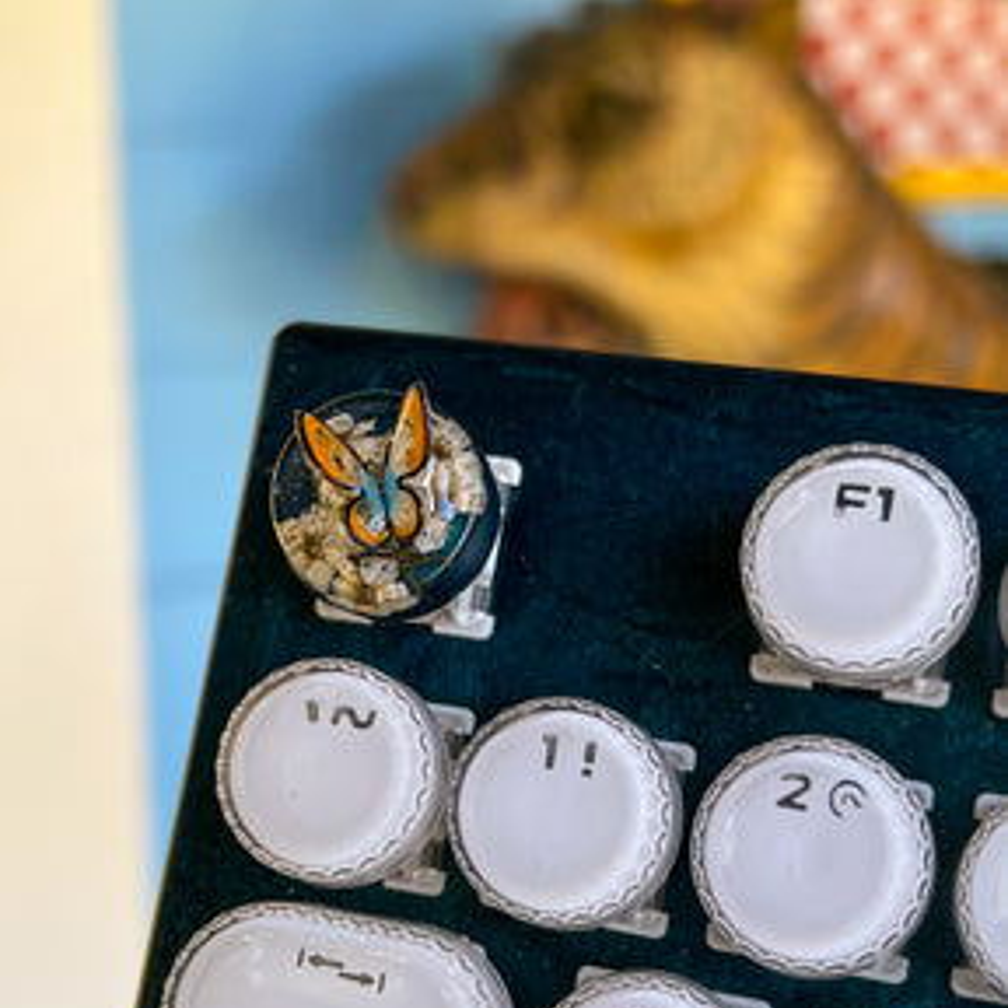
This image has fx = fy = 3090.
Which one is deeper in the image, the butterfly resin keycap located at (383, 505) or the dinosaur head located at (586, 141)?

the dinosaur head

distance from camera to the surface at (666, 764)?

22.3 centimetres

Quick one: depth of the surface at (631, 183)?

46.6 centimetres

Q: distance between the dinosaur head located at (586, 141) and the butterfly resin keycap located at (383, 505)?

24.8 centimetres

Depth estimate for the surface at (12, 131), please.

42.5 centimetres

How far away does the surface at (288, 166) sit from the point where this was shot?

48.1 centimetres

